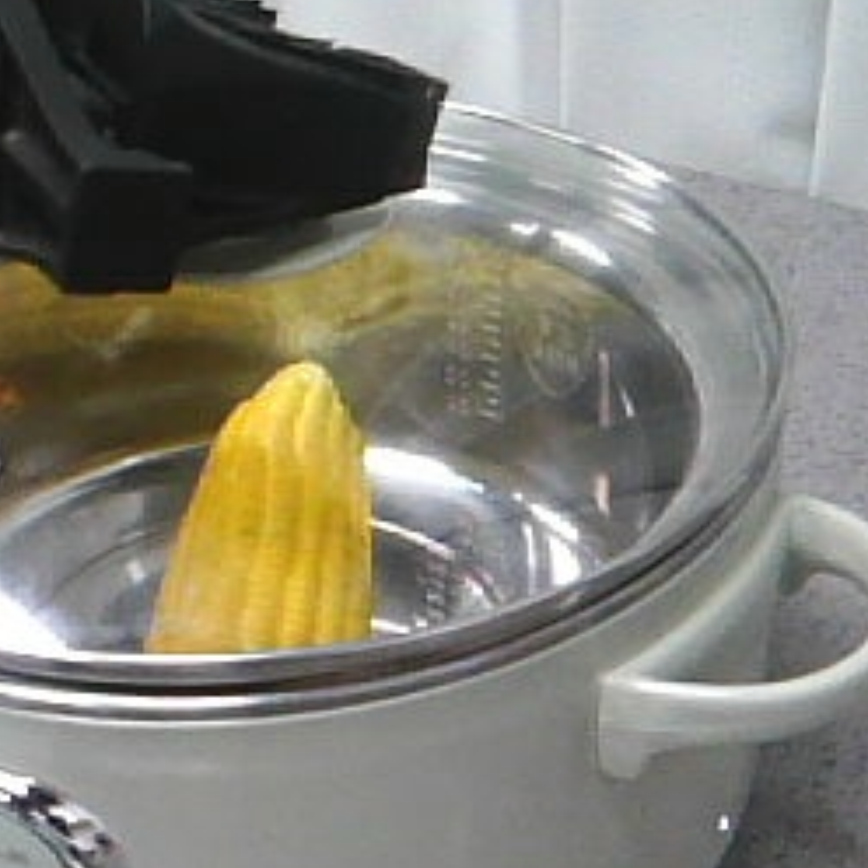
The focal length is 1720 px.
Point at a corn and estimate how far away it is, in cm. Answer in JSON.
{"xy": [271, 544], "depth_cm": 39.7}
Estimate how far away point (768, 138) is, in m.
0.706
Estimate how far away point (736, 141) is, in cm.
71.5
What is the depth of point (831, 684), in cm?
30.7
